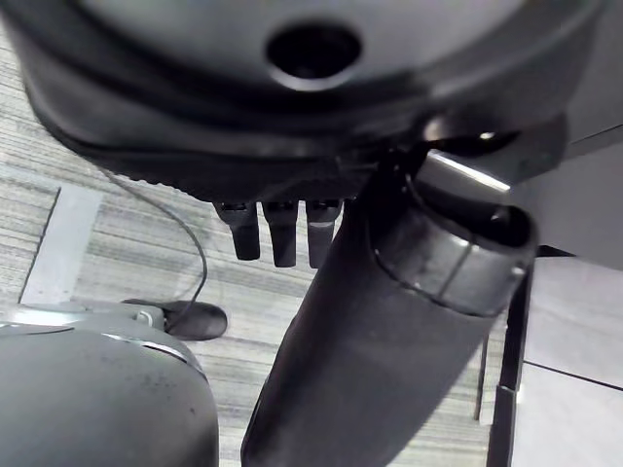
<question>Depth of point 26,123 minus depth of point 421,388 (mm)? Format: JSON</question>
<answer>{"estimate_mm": 438}</answer>
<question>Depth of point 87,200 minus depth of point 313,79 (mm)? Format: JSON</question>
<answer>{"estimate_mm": 475}</answer>
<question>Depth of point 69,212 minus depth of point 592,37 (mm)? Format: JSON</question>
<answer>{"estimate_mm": 477}</answer>
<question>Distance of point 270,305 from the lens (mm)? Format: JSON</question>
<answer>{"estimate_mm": 632}</answer>
